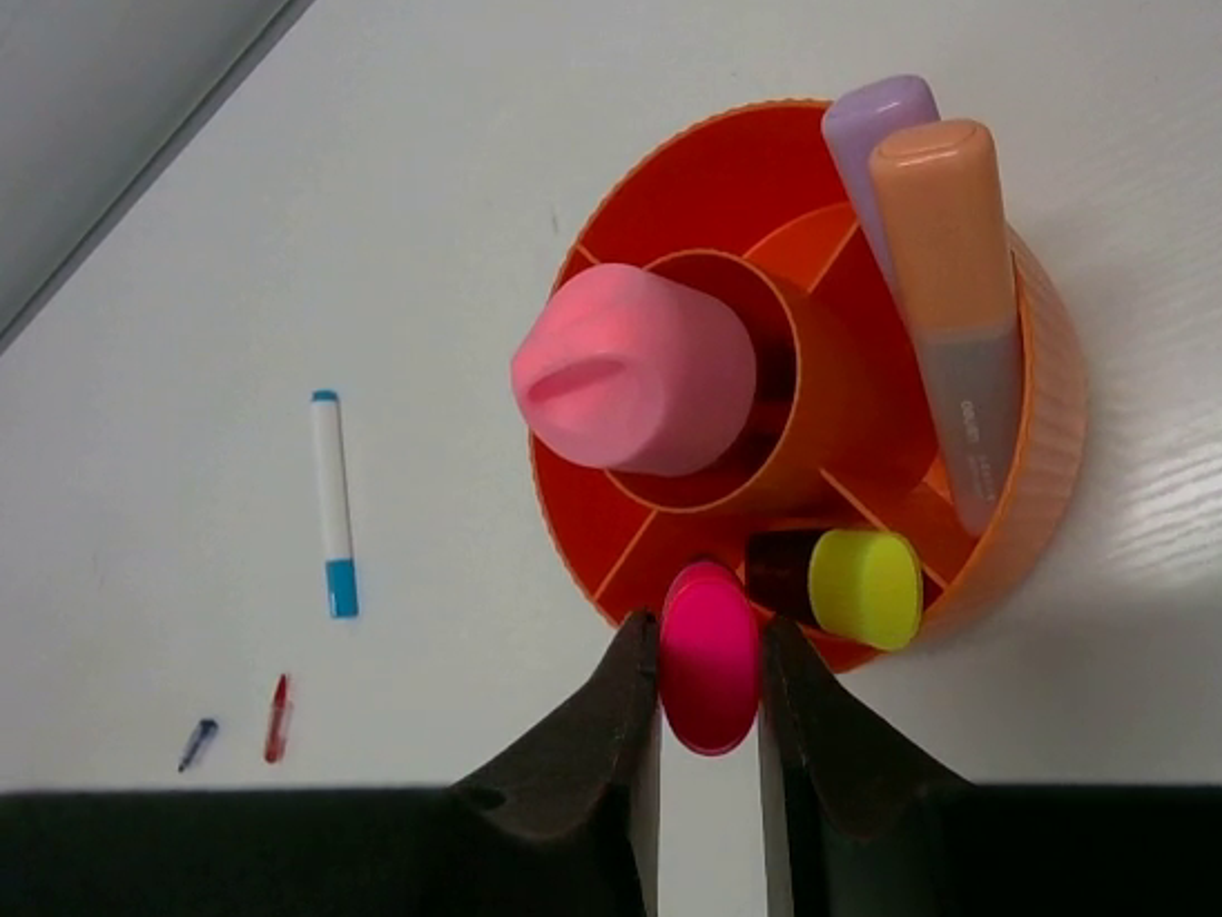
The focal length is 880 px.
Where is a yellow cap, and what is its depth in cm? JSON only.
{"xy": [864, 574], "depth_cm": 19.7}
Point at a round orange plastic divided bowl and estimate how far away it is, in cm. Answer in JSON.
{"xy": [736, 210], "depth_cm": 26.1}
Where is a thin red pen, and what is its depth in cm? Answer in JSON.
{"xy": [275, 746], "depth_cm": 49.3}
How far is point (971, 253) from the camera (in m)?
0.171
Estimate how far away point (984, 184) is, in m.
0.162
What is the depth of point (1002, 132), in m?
0.284
